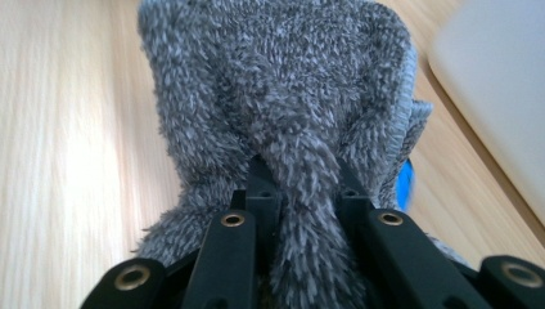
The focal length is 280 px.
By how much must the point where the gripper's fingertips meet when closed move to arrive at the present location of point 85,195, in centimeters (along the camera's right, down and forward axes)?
(-8.8, 1.1, 0.5)

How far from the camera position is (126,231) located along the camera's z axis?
11.5 centimetres

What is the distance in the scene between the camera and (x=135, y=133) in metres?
0.137

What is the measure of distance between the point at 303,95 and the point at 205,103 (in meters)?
0.034

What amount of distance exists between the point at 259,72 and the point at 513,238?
0.172m

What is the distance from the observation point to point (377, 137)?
0.313 ft

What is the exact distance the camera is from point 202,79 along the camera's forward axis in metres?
0.098

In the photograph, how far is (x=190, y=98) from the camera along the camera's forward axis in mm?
96

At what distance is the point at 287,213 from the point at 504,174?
182 millimetres

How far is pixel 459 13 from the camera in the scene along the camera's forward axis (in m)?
0.182

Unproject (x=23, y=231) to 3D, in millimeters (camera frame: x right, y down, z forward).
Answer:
(-95, 30, 107)

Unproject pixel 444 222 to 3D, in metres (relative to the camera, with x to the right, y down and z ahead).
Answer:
(0.094, 0.037, 0.153)

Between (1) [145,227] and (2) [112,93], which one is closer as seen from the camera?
(1) [145,227]

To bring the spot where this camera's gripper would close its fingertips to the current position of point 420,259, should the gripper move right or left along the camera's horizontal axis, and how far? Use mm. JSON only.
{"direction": "right", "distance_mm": 21}

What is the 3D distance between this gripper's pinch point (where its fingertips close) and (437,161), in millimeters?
112

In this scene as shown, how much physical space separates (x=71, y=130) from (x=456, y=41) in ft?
0.756

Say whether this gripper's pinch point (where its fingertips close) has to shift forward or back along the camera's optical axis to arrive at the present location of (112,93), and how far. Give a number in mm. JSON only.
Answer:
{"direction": "forward", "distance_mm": 32}

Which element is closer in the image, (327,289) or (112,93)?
(327,289)

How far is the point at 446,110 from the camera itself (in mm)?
199

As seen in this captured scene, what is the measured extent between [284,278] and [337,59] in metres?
0.078

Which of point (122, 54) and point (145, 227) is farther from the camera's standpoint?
point (122, 54)

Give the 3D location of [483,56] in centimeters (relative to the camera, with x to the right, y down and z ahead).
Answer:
(12.9, -6.0, 16.8)

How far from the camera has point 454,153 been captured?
0.590 feet

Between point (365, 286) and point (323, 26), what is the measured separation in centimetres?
9.3

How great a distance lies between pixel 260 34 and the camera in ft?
0.356

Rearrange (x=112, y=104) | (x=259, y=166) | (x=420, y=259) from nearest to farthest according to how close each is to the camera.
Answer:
(x=420, y=259) < (x=259, y=166) < (x=112, y=104)

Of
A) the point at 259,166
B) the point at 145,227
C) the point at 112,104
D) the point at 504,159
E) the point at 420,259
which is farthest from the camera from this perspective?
the point at 504,159
